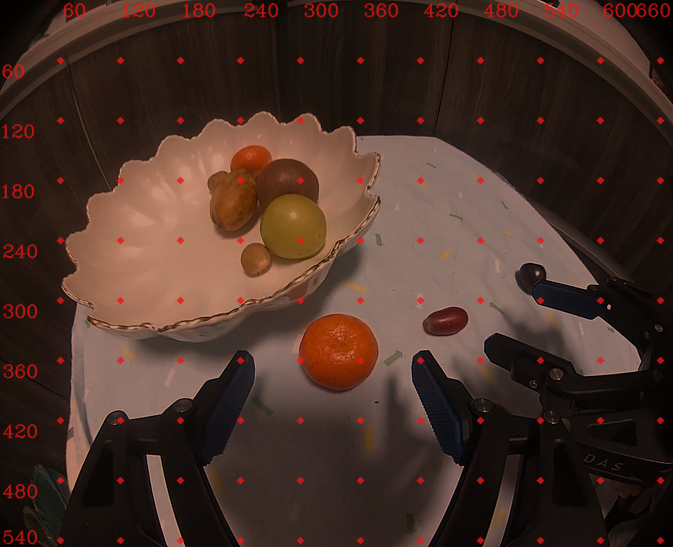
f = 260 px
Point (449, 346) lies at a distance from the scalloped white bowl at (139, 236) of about 0.301m.
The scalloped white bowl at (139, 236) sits 0.209m from the camera.
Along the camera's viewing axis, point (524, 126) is 0.283m out.
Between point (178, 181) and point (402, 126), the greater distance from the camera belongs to point (402, 126).
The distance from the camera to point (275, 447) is 0.129m.
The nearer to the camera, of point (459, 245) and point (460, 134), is point (459, 245).
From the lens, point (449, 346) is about 0.168m away.
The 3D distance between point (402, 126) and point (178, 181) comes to 0.413m.
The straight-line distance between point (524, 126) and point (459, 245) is 0.314m.
